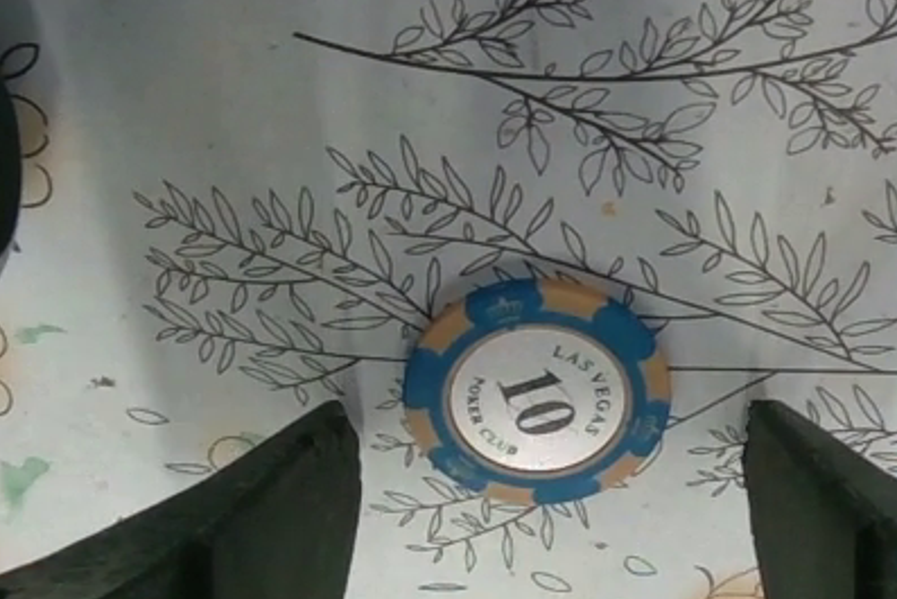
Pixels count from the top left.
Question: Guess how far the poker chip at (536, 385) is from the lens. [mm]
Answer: ~145 mm

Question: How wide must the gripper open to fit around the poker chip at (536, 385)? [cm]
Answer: ~4.0 cm

